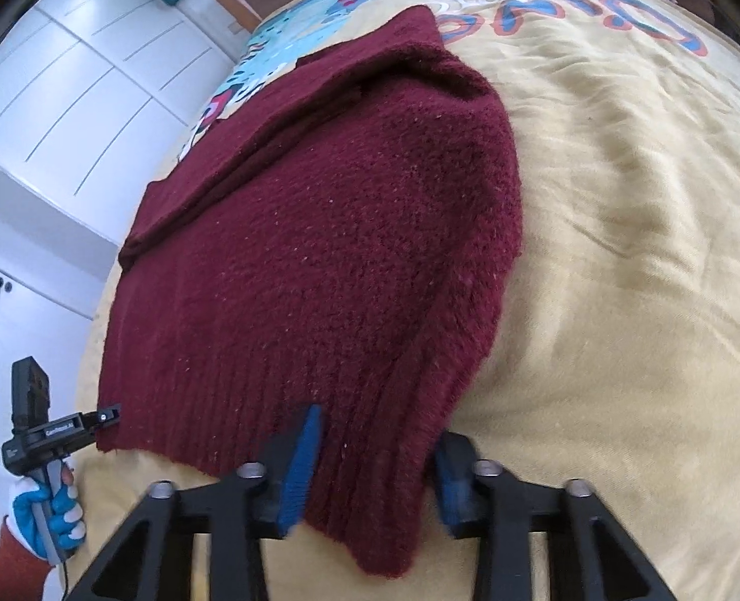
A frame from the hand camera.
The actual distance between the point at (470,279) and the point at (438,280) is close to 0.7 inches.
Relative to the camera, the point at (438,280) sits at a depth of 4.4 inches.
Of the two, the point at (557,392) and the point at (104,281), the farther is the point at (104,281).
